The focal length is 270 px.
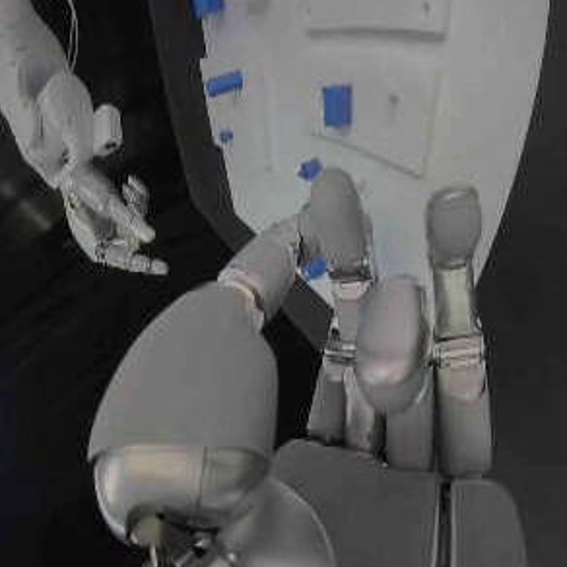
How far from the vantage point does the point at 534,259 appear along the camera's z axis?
0.112 metres

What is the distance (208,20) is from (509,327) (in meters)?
0.414

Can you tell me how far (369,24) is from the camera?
0.423 ft

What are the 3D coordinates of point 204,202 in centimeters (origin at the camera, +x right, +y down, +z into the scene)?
(-20.3, -16.7, 66.8)

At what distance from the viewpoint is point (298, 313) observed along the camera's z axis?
0.430 m

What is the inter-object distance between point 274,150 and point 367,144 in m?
0.138

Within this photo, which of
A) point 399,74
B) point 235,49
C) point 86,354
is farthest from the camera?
point 86,354

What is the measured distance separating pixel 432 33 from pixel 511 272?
0.403 feet

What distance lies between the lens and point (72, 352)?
32.86 inches

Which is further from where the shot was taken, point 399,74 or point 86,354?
point 86,354

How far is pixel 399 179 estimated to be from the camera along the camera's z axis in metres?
0.170

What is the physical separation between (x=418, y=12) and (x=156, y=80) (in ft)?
3.878

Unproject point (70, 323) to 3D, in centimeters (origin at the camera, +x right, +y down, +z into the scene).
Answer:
(-90.6, 12.7, 93.2)

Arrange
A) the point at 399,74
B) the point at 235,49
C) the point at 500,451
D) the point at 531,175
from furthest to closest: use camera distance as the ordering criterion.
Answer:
1. the point at 235,49
2. the point at 500,451
3. the point at 399,74
4. the point at 531,175

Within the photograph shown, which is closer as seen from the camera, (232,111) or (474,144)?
(474,144)

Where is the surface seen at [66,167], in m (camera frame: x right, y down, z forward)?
(-0.275, -0.118, 0.265)

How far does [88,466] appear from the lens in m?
0.580

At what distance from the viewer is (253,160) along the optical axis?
312mm

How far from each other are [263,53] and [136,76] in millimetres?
1015

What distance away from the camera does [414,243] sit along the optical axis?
0.595 ft

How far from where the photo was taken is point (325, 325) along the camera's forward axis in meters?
0.366

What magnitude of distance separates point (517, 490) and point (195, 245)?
1.220 metres

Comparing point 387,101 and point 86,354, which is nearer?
point 387,101
